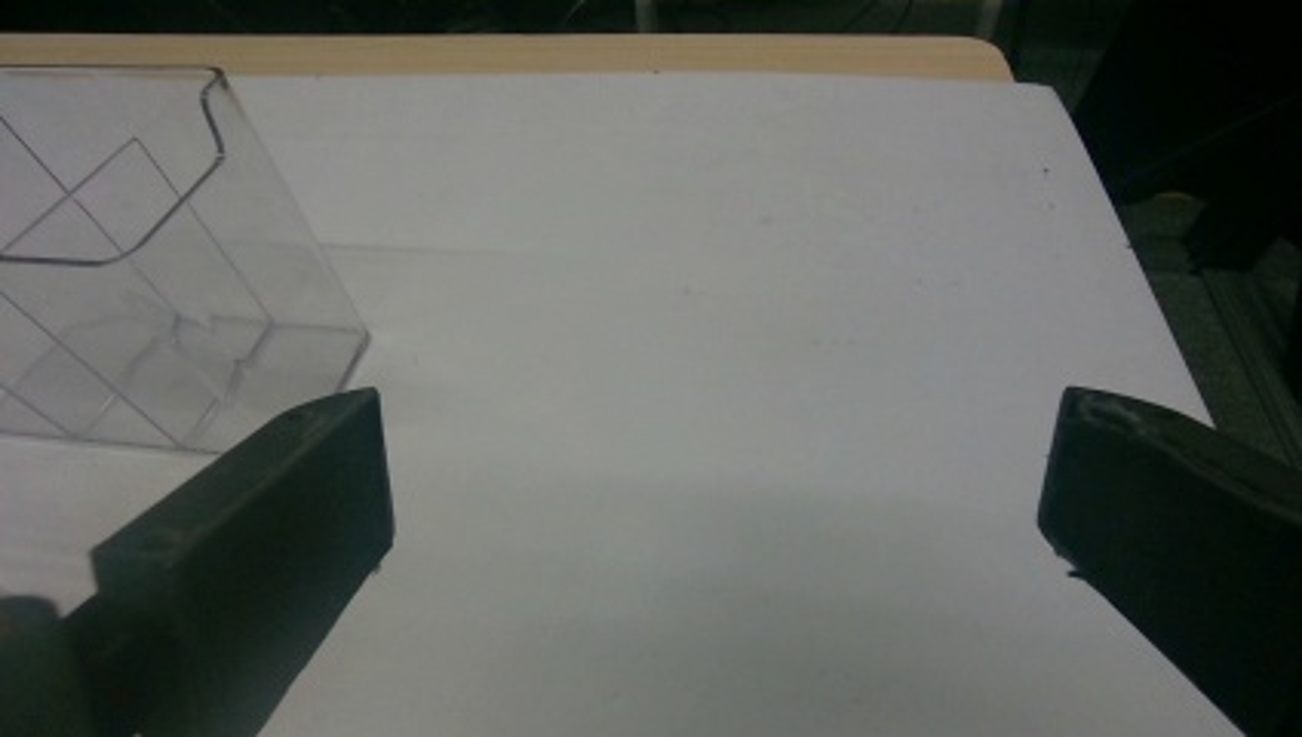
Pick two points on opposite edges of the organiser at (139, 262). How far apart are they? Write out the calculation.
True size ≈ 11.7 cm
Edge pixels: (184, 72), (184, 446)
Size in the image = 446 − 72 = 374 px
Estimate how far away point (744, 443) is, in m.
0.211
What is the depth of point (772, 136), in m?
0.320
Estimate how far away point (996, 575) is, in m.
0.180
